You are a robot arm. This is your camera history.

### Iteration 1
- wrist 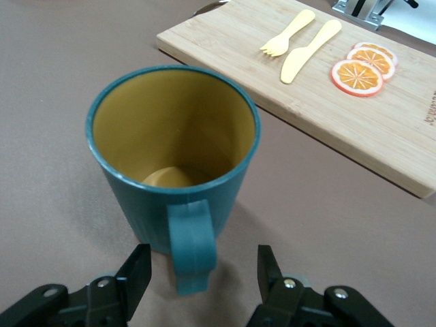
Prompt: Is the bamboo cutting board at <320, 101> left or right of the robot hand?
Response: Right.

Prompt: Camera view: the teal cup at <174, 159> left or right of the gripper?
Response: Left.


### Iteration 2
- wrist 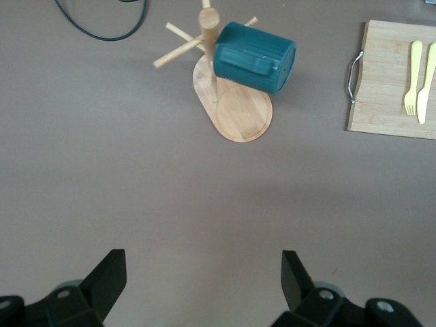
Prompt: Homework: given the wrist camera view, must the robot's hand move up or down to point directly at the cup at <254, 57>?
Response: Up.

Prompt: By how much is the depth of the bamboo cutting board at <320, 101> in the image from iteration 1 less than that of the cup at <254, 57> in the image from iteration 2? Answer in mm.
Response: 72 mm.

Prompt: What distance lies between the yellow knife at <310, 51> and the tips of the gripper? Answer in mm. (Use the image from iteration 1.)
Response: 284 mm.

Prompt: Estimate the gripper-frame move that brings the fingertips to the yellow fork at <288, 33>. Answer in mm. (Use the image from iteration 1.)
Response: Right: 96 mm / up: 216 mm / forward: 190 mm.

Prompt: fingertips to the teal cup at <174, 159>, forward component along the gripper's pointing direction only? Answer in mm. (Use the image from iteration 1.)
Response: 57 mm.

